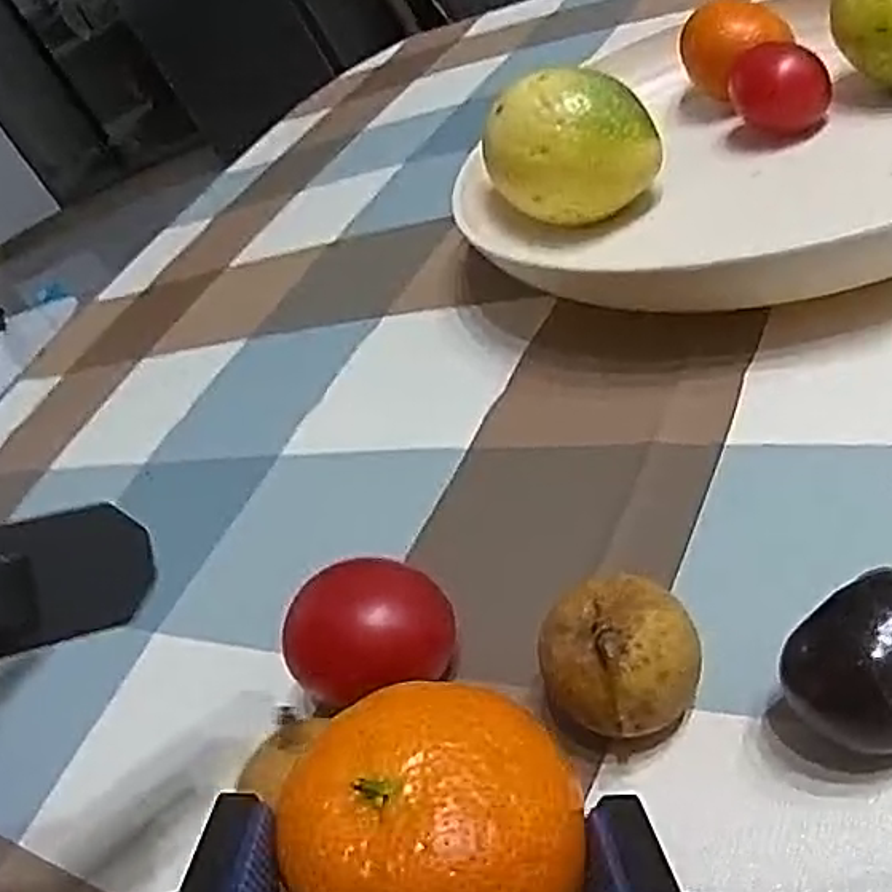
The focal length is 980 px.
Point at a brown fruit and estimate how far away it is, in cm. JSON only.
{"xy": [619, 656], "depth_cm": 13.2}
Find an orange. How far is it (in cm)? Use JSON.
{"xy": [433, 838], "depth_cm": 9.6}
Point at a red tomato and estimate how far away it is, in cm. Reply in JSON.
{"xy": [369, 623], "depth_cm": 15.9}
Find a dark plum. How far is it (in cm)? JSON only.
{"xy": [873, 666], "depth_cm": 11.4}
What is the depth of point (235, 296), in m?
0.352
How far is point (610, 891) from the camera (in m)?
0.096
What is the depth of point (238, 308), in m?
0.342
